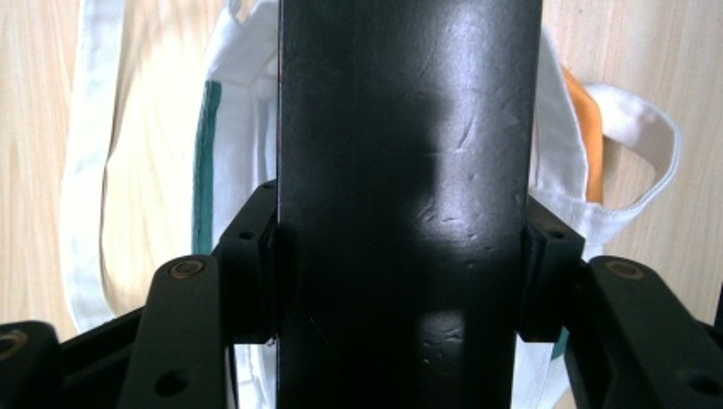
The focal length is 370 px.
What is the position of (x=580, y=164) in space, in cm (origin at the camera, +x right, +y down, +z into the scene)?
(9.9, -1.8, 16.6)

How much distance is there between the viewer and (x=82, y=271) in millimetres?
275

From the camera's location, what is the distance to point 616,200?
21.7 centimetres

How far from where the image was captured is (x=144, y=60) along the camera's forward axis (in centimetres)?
25.3

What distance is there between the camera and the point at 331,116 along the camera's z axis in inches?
2.97

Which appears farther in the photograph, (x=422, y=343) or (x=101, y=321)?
(x=101, y=321)

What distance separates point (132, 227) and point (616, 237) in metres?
0.327

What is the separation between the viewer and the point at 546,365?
208mm

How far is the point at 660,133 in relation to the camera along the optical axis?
7.18 inches

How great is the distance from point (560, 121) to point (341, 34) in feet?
0.412

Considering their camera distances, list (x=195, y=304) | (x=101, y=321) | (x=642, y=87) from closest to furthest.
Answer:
(x=195, y=304) < (x=642, y=87) < (x=101, y=321)

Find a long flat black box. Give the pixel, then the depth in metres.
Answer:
(410,171), 0.077 metres

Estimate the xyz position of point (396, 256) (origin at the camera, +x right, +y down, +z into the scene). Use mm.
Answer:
(7, 11, 79)

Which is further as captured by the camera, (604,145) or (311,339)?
(604,145)

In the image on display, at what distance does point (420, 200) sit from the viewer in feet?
0.253

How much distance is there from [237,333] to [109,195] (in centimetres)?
25.3

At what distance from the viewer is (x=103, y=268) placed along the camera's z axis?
0.283 meters

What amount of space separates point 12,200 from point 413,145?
1.158 feet
